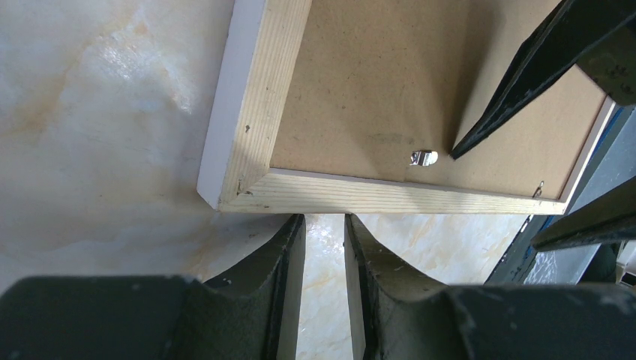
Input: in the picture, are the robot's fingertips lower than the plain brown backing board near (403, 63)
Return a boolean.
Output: True
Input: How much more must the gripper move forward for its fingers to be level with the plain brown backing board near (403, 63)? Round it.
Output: 5 cm
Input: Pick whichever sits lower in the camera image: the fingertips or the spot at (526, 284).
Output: The spot at (526, 284)
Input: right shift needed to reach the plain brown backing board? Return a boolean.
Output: True
